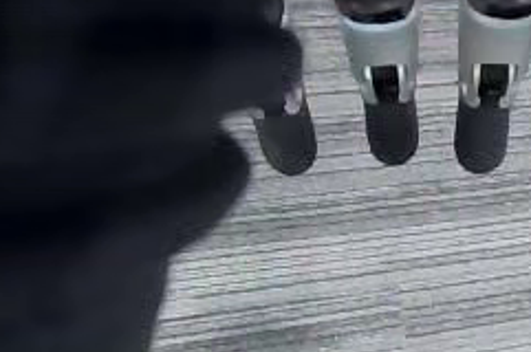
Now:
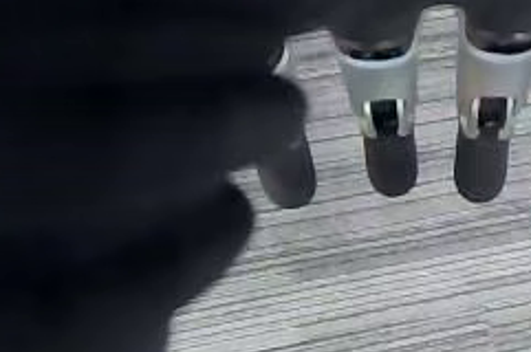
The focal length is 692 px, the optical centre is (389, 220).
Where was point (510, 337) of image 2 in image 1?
[421, 320]
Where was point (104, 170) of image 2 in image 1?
on the gripper
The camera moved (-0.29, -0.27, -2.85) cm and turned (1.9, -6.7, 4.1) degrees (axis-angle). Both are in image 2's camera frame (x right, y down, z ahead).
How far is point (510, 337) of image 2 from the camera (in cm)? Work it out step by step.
In image 1: (421, 320)
Lens distortion: small
With the camera's turn undone = (421, 320) rotated by (-1.9, 6.7, -4.1) degrees = (511, 339)
Parallax in y = 339 − 337 = 2 px, too small to triangulate
Estimated depth ≈ 60.7 cm
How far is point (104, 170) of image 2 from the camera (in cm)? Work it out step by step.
In image 1: it moves with the camera, so can't triangulate
Estimated depth ≈ 5.8 cm
